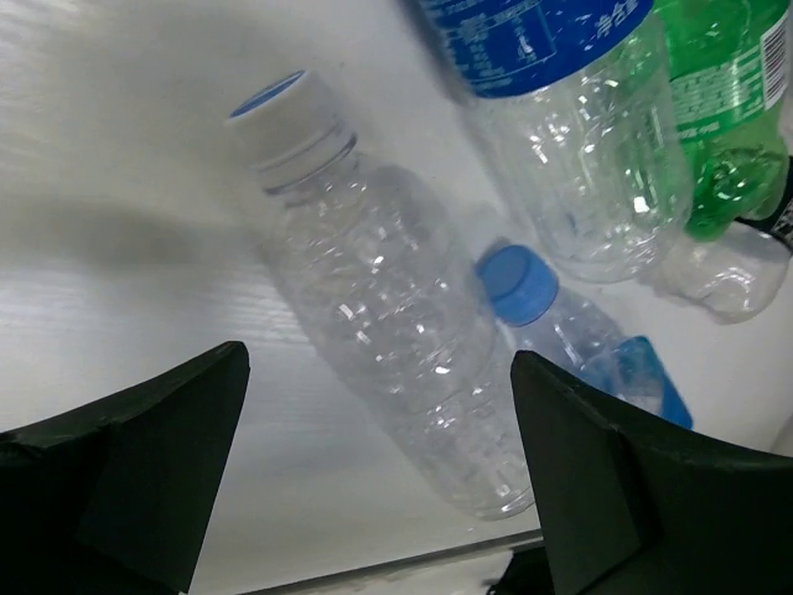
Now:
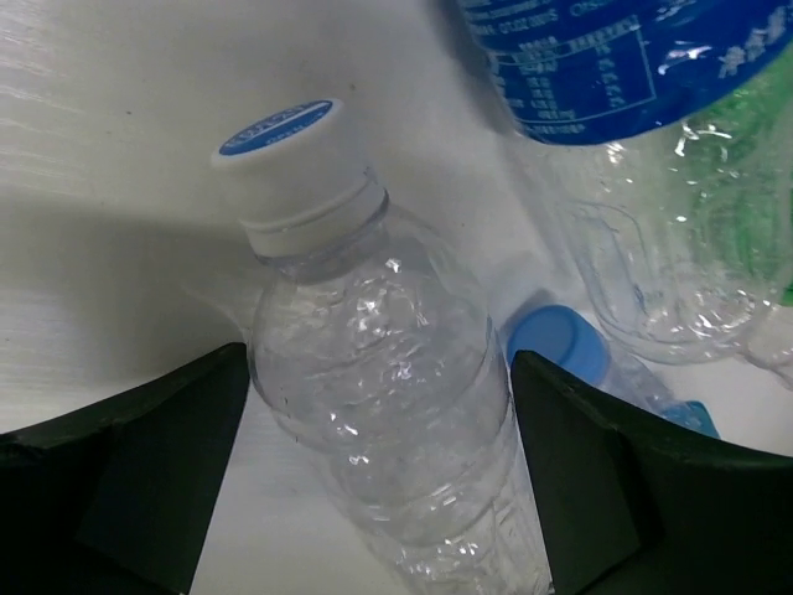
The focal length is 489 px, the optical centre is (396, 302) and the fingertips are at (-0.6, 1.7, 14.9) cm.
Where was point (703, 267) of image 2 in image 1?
[615, 191]
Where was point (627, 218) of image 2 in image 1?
[553, 153]
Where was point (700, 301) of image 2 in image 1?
[619, 222]
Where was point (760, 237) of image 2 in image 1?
[653, 164]
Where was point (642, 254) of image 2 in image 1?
[568, 183]
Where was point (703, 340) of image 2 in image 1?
[626, 256]
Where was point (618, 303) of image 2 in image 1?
[558, 230]
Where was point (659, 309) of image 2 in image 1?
[589, 231]
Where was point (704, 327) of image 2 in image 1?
[625, 245]
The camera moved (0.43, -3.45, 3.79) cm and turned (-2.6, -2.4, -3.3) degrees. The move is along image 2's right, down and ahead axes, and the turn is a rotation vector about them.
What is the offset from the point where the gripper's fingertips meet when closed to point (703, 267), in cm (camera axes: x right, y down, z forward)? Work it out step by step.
Same point in image 1: (615, 191)
Lens distortion: small
With the camera's turn undone = (615, 191) rotated by (2.6, 2.4, 3.3) degrees = (650, 179)
Shift in y = 179 - 267 = -88 px
Pixels from centre = 179 - 302 = -123 px
Depth = (focal length × move down - pixels from centre × move ahead) / shift = (489 × (-3.45) - (-123) × 3.79) / (-88) = (-1687.05 - (-466.17)) / (-88) = -1220.88 / (-88) = 13.9 cm
Right of the camera = (x - centre x) × depth / focal length = (703 - 396) × 13.9 / 489 = 8.7 cm
Down from the camera = (y - centre y) × depth / focal length = (267 - 302) × 13.9 / 489 = -1.0 cm
From the fingertips = (right, down, depth) - fingertips = (8.7, -1.0, 13.9) - (-0.6, 1.7, 14.9) = (9.3, -2.7, -1.0) cm
Between the fingers? no
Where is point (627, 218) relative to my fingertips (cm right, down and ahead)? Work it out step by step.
Same point in image 1: (553, 153)
Lens distortion: small
With the camera's turn undone = (553, 153) rotated by (2.6, 2.4, 3.3) degrees = (588, 136)
Shift in y = 136 - 218 = -82 px
Pixels from centre = 136 - 302 = -166 px
Depth = (focal length × move down - pixels from centre × move ahead) / shift = (489 × (-3.45) - (-166) × 3.79) / (-82) = (-1687.05 - (-629.14)) / (-82) = -1057.91 / (-82) = 12.9 cm
Right of the camera = (x - centre x) × depth / focal length = (627 - 396) × 12.9 / 489 = 6.1 cm
Down from the camera = (y - centre y) × depth / focal length = (218 - 302) × 12.9 / 489 = -2.2 cm
From the fingertips = (right, down, depth) - fingertips = (6.1, -2.2, 12.9) - (-0.6, 1.7, 14.9) = (6.7, -3.9, -2.0) cm
Between the fingers? no
